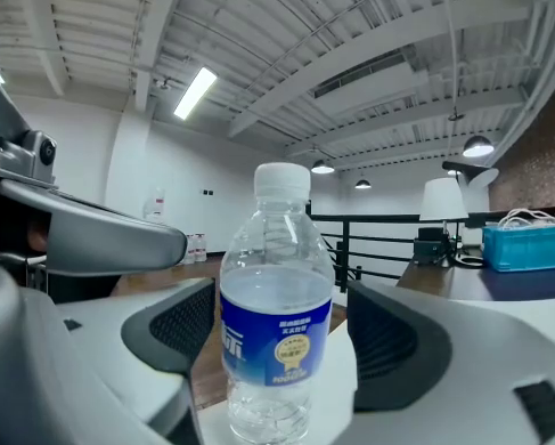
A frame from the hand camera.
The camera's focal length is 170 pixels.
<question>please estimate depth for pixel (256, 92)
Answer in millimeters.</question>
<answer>2264</answer>
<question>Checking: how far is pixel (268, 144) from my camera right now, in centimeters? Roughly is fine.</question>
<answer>395</answer>
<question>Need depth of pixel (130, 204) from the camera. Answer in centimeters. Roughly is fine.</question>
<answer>231</answer>
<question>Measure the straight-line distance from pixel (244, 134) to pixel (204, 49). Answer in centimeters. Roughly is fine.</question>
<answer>215</answer>
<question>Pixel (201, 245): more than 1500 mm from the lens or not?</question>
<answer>yes</answer>
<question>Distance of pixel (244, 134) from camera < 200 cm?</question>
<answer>no</answer>
